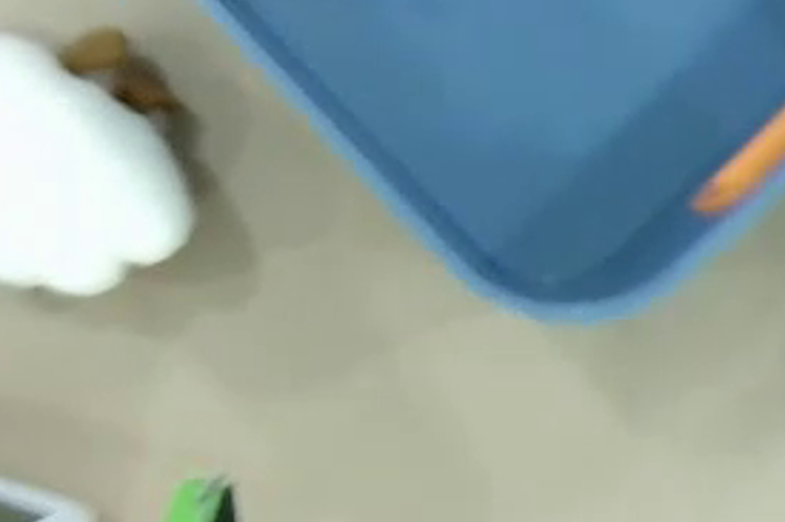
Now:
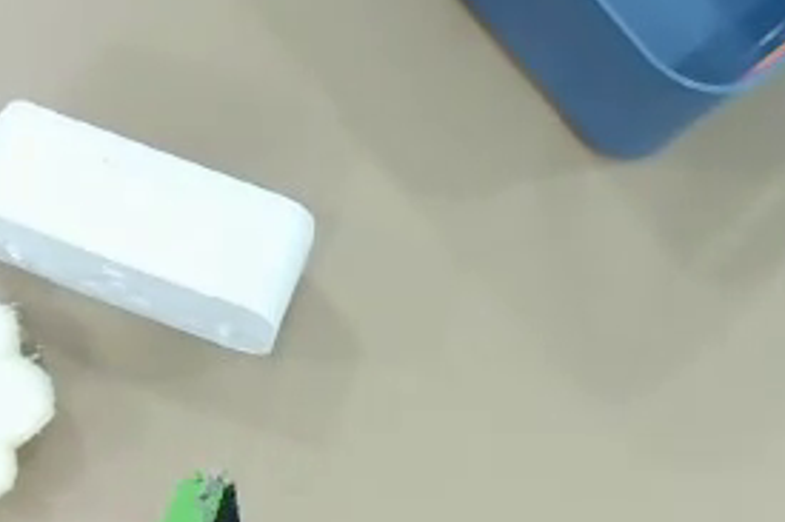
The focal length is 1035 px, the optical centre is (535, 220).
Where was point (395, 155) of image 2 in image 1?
[207, 342]
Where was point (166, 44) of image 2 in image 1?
out of view
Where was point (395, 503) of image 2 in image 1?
out of view
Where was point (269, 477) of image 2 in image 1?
out of view
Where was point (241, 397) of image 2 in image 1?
out of view
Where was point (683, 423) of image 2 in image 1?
out of view
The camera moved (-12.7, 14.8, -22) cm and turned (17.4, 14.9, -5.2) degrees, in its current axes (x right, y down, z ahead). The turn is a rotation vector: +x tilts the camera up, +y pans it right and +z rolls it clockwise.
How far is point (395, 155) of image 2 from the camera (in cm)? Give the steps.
In image 1: (207, 342)
Lens distortion: too large to triangulate
Depth by eye: about 48.3 cm
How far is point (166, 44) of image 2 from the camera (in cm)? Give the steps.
In image 1: out of view, so can't triangulate
Depth by eye: about 46.5 cm
